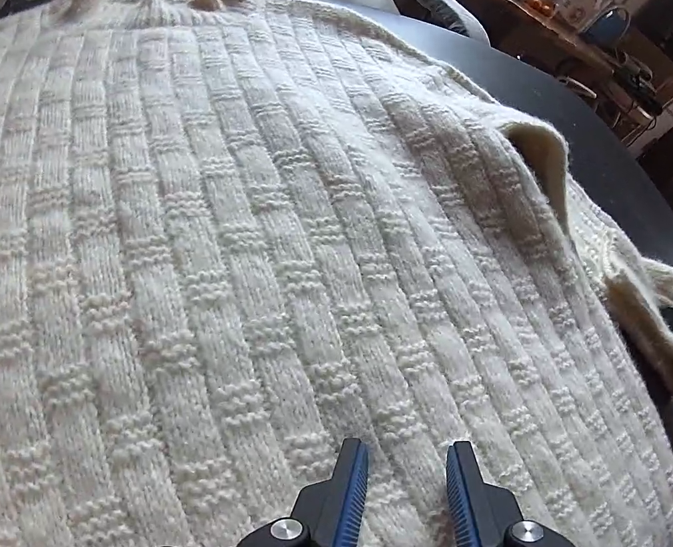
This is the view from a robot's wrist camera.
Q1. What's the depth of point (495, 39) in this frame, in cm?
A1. 104.4

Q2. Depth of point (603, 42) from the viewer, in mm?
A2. 1393

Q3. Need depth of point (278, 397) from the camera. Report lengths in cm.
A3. 12.5

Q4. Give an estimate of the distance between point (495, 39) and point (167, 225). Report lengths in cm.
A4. 125.5

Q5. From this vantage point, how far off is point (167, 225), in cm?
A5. 14.1

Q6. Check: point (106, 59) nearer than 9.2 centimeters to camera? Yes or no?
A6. no

